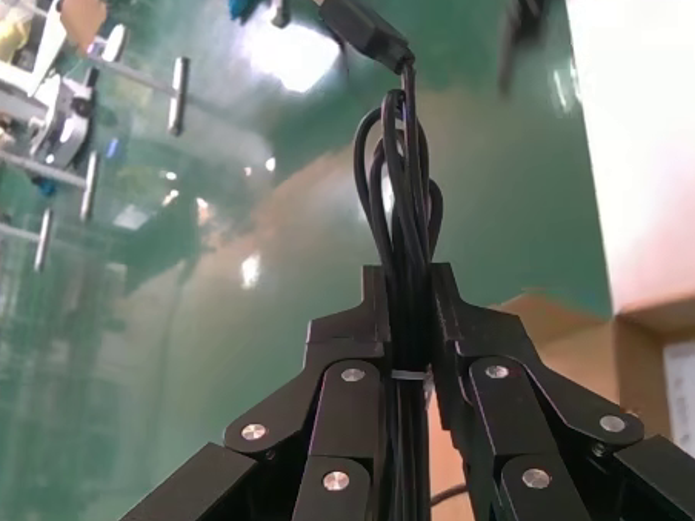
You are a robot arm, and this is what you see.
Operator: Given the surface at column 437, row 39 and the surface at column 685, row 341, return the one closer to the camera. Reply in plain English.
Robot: The nearer one is the surface at column 685, row 341.
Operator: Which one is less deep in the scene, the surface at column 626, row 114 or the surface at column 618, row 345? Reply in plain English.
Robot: The surface at column 618, row 345 is in front.
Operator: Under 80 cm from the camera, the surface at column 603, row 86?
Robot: yes
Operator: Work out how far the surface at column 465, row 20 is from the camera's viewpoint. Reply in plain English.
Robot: I'd say 160.9 cm.
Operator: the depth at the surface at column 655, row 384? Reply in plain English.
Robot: It's about 38.9 cm away.
